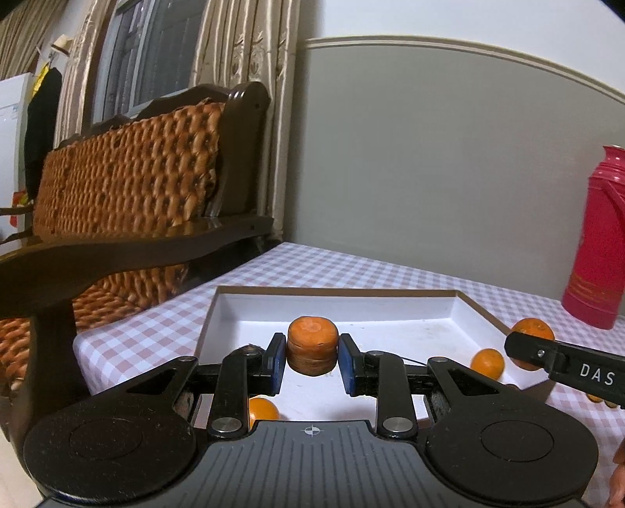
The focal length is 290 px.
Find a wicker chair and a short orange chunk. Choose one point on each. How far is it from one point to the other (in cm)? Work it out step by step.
Wicker chair: at (129, 183), depth ≈ 67.9 cm
Short orange chunk: at (312, 345), depth ≈ 13.9 cm
Offset across the image ≈ 58.3 cm
Depth offset = 67.9 - 13.9 = 54.0 cm
Distance = √(offset across the image² + depth offset²) = √(58.3² + 54.0²) = 79.5 cm
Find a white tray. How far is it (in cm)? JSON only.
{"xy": [335, 291], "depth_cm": 35.1}
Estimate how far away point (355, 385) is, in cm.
10.1
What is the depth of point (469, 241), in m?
0.58
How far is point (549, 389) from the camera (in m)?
0.20
